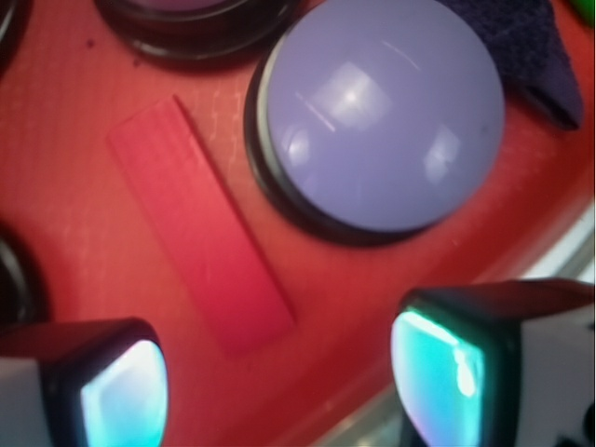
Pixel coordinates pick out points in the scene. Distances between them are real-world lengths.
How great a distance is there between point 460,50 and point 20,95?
0.538 feet

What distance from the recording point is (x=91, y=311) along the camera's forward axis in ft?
0.396

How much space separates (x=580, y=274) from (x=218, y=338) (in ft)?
0.470

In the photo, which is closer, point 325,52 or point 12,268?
point 325,52

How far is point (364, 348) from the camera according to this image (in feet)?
0.381

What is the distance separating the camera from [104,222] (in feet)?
0.391

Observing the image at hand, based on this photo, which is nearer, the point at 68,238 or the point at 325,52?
the point at 325,52

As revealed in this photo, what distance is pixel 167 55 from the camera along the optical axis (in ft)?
0.354

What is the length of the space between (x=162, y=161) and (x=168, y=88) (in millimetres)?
34

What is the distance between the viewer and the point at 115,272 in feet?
0.393

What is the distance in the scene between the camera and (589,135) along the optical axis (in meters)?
0.116

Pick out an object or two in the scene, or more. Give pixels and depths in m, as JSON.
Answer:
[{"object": "red block", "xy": [199, 224], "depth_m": 0.107}, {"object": "dark blue cloth", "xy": [522, 47], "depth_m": 0.099}, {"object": "lilac button", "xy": [385, 112], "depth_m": 0.083}]

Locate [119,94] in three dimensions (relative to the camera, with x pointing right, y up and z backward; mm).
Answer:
(-64, 52, -117)

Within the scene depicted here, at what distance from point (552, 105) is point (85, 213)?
0.189 meters

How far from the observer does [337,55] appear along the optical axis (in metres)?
0.083

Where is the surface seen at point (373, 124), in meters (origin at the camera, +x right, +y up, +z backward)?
(0.025, 0.029, -0.084)

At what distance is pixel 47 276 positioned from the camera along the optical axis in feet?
0.394
